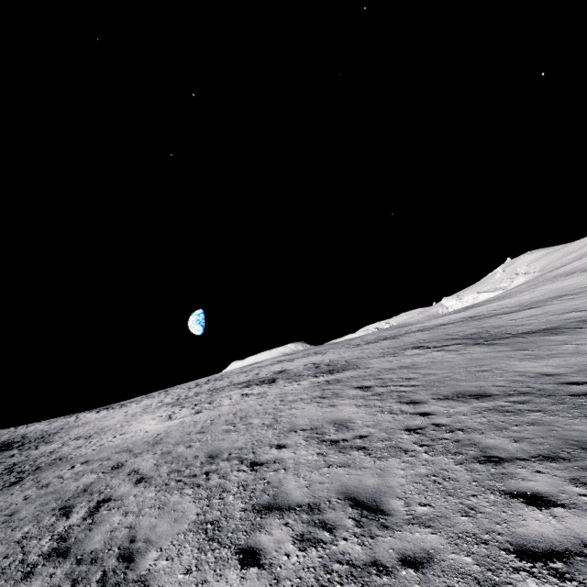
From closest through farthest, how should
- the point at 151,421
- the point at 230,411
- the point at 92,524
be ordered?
1. the point at 92,524
2. the point at 230,411
3. the point at 151,421

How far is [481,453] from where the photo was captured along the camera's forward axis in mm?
5574

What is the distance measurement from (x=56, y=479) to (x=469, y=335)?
2479 centimetres

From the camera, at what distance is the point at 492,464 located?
5.15 metres

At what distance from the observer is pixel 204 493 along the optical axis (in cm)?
667

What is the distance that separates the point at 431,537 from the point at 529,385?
6.96 metres

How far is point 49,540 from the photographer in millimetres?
6242

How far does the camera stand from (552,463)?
4.79 m

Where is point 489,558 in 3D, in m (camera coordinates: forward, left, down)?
(3.38, -2.26, 3.05)

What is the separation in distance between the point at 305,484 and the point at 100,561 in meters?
3.77

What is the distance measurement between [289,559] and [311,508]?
1.12 m

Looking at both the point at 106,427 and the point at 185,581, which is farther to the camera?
the point at 106,427

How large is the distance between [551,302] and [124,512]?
36440mm

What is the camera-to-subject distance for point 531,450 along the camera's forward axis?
5.28 meters

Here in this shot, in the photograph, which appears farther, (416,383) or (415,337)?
(415,337)

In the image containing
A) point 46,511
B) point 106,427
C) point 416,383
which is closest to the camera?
point 46,511

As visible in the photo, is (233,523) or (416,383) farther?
(416,383)

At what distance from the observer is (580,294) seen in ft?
92.3

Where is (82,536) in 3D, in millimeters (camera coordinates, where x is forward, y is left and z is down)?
(6117, 4406, 5056)

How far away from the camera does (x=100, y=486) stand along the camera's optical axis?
9.08 metres

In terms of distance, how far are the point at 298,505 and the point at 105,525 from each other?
446 cm

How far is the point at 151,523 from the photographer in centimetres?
596

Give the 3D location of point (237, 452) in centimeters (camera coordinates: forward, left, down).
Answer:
(888, 171, 482)
